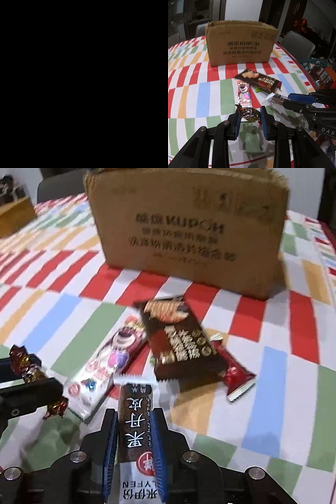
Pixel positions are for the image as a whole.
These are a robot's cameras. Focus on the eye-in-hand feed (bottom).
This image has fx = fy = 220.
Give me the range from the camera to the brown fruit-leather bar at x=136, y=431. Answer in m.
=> ~0.108 metres
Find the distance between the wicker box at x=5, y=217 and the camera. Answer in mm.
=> ~500 millimetres
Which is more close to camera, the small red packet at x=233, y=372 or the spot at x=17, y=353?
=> The spot at x=17, y=353
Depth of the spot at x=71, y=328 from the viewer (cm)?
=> ~25.3 centimetres
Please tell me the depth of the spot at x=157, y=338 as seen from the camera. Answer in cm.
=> ~19.6 centimetres
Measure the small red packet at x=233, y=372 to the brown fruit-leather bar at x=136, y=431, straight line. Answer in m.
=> ~0.112 metres
